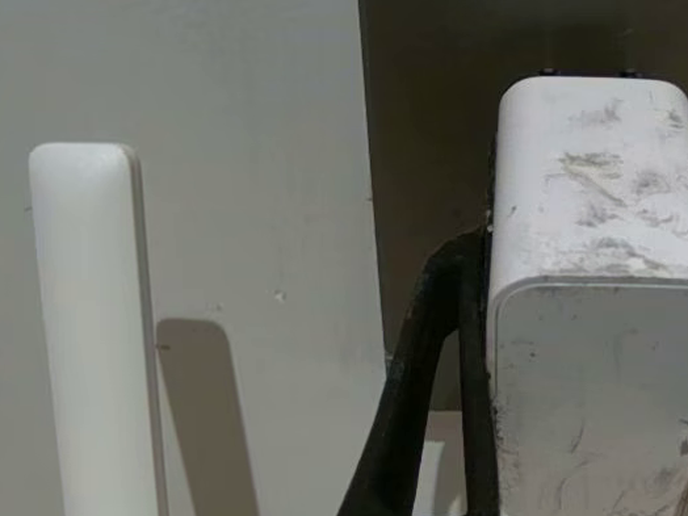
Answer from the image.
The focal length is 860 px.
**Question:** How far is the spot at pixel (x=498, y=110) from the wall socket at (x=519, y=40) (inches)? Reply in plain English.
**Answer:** It comes to 0.5 inches.

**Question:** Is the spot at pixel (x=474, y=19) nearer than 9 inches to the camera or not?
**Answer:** Yes.

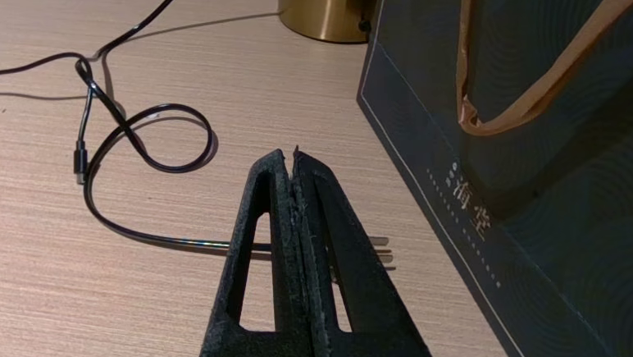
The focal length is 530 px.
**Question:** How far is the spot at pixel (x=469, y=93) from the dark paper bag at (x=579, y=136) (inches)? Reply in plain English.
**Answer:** It comes to 2.8 inches.

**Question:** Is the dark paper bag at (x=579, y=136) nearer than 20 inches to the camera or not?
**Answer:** Yes.

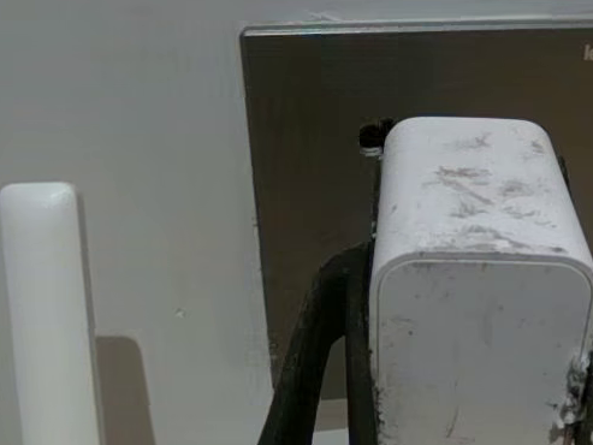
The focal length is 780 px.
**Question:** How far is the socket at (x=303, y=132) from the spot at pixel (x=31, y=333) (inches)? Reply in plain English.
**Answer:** It comes to 2.5 inches.

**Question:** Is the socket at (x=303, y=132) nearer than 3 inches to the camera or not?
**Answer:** No.

